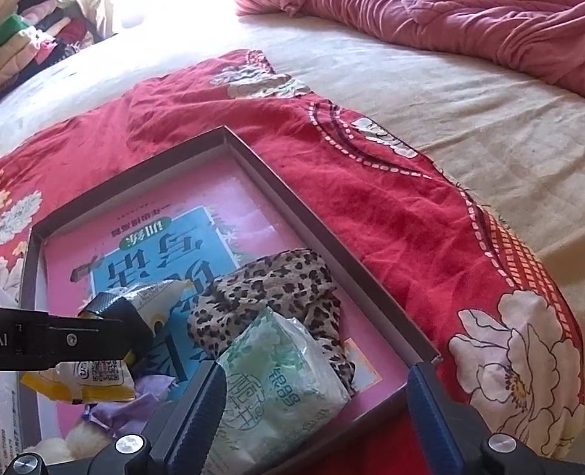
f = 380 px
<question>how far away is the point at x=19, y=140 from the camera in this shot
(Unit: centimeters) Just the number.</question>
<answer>68.9</answer>
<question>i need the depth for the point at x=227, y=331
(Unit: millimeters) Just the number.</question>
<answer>196</answer>
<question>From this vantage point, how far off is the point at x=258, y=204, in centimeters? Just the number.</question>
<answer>30.8</answer>
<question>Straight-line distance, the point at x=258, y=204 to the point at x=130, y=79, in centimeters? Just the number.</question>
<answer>63.5</answer>
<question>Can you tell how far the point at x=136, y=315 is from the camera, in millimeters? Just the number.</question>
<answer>210</answer>
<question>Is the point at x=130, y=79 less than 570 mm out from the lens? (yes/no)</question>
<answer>no</answer>
